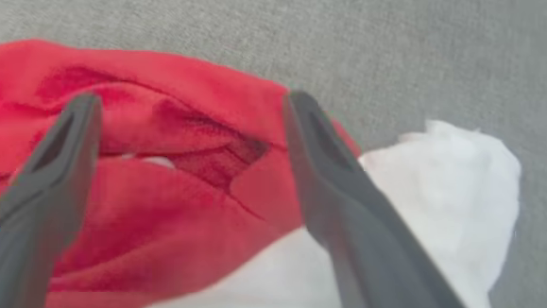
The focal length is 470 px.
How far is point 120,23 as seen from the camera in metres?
0.19

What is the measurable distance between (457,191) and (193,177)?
7.6 cm

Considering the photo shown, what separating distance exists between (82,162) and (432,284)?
0.06 metres

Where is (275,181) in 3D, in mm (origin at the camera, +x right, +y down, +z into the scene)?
(0, 8, 142)

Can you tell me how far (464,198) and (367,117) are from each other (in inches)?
2.55

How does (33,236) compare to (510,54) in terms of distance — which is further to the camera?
(510,54)

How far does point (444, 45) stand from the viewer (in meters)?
0.22

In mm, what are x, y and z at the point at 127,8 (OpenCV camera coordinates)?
(-66, -65, 195)

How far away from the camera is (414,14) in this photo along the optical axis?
0.736 feet

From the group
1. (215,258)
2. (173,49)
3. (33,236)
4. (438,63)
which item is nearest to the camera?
(33,236)

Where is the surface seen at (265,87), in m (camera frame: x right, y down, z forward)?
(-0.003, -0.021, 0.147)

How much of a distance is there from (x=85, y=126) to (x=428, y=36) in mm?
181

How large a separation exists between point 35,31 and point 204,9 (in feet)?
0.25

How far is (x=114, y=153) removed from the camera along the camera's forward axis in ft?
0.44

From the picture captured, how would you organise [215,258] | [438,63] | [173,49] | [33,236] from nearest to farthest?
[33,236] → [215,258] → [173,49] → [438,63]

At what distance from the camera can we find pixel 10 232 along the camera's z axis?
0.224 ft

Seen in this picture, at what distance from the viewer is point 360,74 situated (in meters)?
0.21

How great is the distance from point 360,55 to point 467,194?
8.7cm

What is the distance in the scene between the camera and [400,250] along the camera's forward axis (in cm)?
7.3

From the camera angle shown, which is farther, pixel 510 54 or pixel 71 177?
pixel 510 54

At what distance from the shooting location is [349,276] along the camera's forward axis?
0.08 m

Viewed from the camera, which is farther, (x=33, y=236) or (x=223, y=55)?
(x=223, y=55)

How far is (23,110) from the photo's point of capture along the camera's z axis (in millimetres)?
141
